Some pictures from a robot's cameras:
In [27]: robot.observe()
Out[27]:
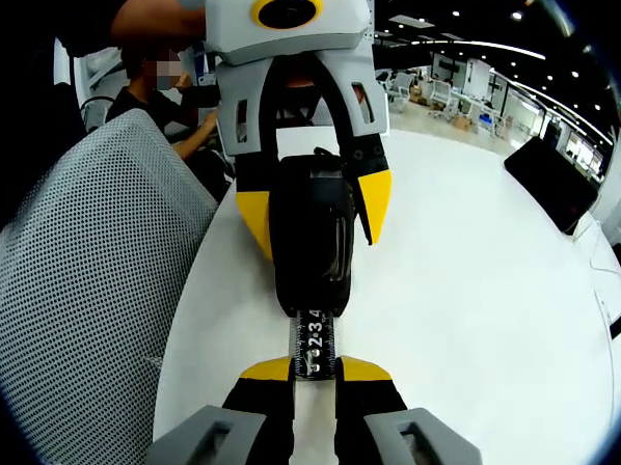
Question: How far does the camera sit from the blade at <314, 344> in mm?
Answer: 117

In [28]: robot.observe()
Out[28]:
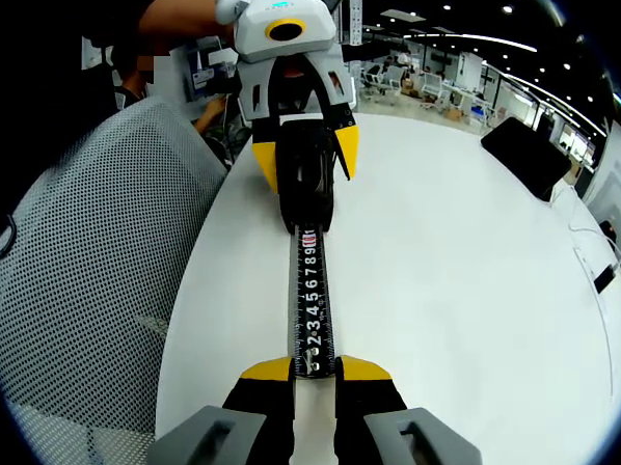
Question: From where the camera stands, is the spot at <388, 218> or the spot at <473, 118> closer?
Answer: spot at <388, 218>

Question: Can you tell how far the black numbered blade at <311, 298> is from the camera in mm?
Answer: 140

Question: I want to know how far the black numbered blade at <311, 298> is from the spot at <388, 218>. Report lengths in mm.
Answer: 118

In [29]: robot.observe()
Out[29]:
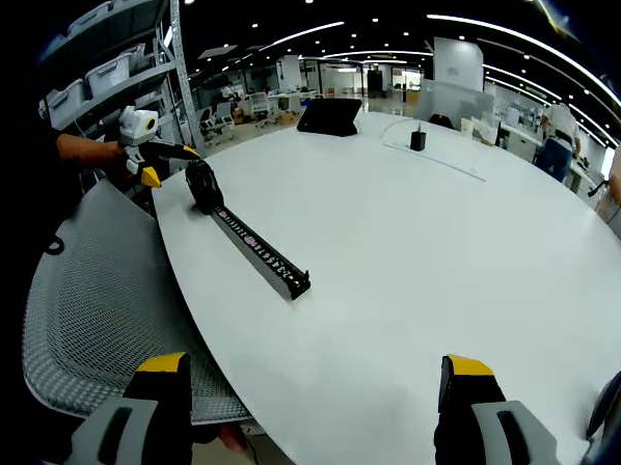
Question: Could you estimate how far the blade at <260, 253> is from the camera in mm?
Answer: 259

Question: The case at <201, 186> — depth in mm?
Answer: 344

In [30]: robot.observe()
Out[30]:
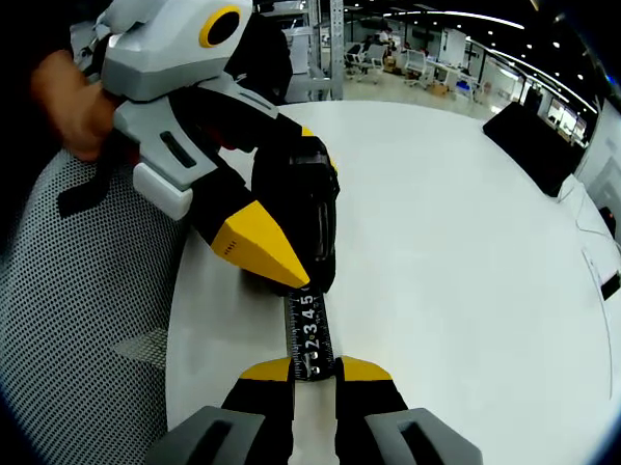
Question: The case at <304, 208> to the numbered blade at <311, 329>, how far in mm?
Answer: 67

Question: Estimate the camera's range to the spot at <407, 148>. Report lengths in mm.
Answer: 272

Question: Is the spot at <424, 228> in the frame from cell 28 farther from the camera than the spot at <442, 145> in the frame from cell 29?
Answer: No

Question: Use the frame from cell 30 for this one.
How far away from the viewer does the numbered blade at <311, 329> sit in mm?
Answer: 115

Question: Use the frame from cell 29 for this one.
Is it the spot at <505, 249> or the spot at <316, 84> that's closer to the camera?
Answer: spot at <505, 249>

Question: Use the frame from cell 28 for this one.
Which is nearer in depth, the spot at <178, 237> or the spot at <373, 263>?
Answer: spot at <373, 263>

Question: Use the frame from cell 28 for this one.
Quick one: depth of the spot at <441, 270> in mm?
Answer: 164

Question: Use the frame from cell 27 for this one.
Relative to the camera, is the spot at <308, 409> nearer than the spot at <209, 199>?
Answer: Yes

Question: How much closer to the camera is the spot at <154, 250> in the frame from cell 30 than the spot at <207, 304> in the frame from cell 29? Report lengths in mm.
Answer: 43

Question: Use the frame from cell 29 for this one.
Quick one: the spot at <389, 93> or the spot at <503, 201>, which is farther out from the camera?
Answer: spot at <389, 93>

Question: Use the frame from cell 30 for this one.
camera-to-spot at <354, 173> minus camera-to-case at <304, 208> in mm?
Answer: 126

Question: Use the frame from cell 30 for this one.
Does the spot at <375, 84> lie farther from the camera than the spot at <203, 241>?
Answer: Yes

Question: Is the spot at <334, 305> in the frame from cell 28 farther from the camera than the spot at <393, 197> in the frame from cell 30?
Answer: No

